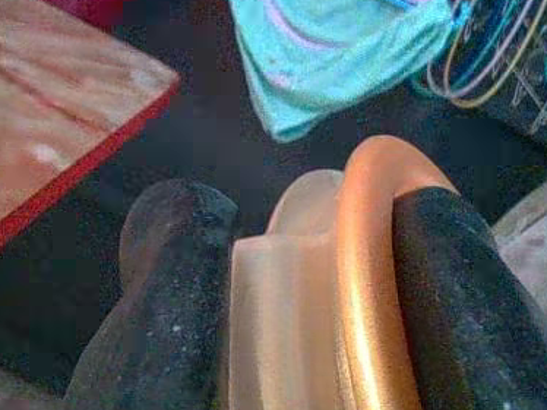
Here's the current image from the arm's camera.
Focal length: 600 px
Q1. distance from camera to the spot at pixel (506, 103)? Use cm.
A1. 62.3 centimeters

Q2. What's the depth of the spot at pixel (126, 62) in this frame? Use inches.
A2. 19.6 inches

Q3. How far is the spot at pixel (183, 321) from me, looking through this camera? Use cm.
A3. 6.6 centimeters

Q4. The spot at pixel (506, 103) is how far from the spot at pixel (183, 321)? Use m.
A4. 0.625 meters

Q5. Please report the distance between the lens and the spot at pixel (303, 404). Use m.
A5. 0.074 meters

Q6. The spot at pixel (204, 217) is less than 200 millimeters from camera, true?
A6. Yes

